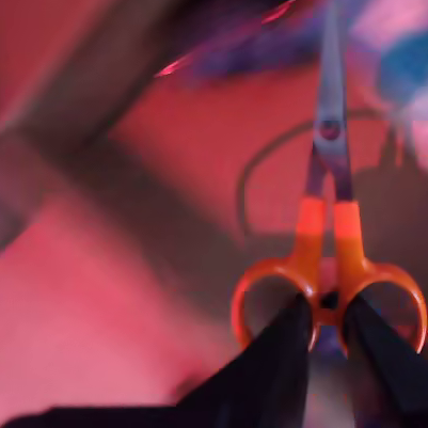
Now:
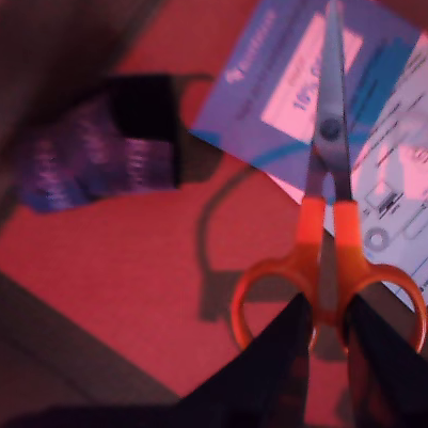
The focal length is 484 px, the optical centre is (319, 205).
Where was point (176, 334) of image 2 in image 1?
[285, 204]
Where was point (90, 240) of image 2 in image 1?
[220, 119]
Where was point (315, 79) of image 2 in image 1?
out of view
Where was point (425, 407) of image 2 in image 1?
on the gripper
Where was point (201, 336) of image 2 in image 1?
hidden
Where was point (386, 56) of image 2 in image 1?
out of view
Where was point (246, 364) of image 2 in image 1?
on the gripper
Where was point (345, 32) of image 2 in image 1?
out of view
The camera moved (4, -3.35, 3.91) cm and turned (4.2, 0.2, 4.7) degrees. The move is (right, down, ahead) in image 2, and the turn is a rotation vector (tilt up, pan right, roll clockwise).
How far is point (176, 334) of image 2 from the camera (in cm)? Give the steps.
Match in image 1: (285, 204)
Lens distortion: small
Corrected for the turn = (285, 204) rotated by (-4.2, -0.2, -4.7) degrees = (285, 242)
Parallax in x = 285 − 176 = 109 px
Pixels from centre = 285 − 319 = -34 px
Depth = (focal length × move right − pixels from centre × move ahead) / parallax = (484 × 4 − (-34) × 3.91) / 109 = (1936 − (-132.94)) / 109 = 2068.94 / 109 = 19.0 cm
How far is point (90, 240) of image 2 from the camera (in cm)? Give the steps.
Match in image 1: (220, 119)
Lens distortion: small
Corrected for the turn = (220, 119) rotated by (-4.2, -0.2, -4.7) degrees = (214, 163)
Parallax in x = 214 − 90 = 124 px
Pixels from centre = 214 − 319 = -105 px
Depth = (focal length × move right − pixels from centre × move ahead) / parallax = (484 × 4 − (-105) × 3.91) / 124 = (1936 − (-410.55)) / 124 = 2346.55 / 124 = 18.9 cm
